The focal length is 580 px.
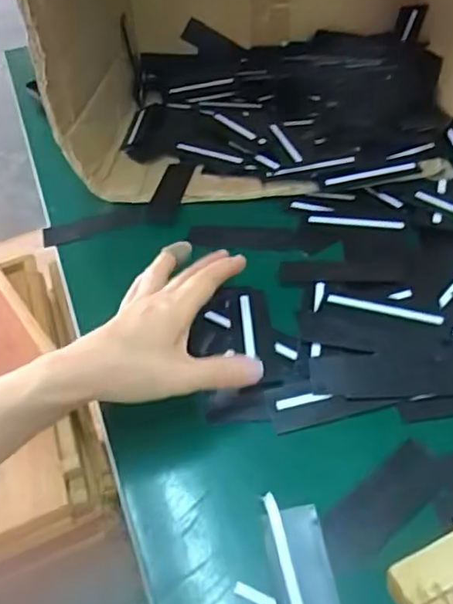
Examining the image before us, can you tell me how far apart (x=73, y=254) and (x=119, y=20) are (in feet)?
1.15

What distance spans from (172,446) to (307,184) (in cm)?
28.5

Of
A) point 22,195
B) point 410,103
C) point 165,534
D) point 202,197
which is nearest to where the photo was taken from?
point 165,534

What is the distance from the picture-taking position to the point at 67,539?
852 millimetres

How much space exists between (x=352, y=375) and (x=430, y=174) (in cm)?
23.6

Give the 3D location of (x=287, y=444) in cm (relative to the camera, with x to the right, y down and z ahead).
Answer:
(3.6, 8.5, 37.0)

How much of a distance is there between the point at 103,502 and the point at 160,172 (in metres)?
0.51

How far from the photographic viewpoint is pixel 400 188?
0.53m

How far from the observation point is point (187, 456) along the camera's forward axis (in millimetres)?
365

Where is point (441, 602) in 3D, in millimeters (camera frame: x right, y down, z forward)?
(95, 133, 285)

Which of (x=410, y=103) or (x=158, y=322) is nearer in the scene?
(x=158, y=322)

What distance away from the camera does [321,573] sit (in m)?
0.32

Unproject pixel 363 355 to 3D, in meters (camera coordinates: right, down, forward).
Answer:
(0.092, 0.034, 0.407)

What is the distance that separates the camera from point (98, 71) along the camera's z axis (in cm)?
62.9

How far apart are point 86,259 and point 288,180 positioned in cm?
20.5

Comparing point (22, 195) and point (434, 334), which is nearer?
point (434, 334)

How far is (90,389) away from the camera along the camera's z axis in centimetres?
34.3

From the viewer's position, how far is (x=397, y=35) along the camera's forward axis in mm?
673

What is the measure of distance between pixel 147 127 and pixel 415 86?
0.31 meters

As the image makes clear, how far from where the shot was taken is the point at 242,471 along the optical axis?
0.36 m

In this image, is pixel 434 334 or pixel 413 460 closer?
pixel 413 460

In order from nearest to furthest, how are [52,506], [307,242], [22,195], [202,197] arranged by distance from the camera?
1. [307,242]
2. [202,197]
3. [52,506]
4. [22,195]

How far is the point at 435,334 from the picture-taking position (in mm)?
414
